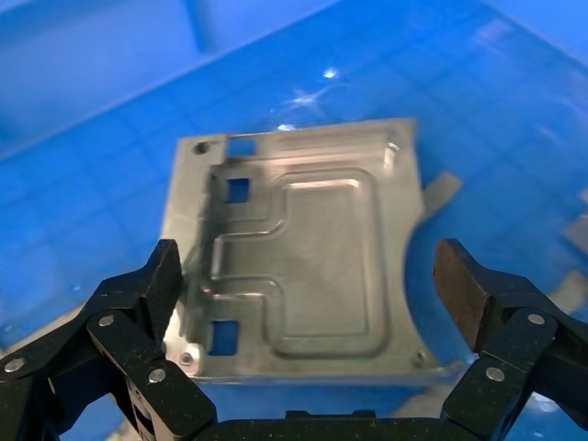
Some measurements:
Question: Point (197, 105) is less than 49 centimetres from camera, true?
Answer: yes

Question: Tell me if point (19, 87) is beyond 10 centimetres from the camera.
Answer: yes

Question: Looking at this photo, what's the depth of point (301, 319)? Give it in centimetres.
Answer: 17.0 centimetres

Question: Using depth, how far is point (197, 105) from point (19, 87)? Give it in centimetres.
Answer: 9.7 centimetres

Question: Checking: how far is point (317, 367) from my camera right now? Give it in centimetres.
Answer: 15.8 centimetres

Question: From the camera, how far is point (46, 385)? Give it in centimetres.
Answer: 9.0 centimetres

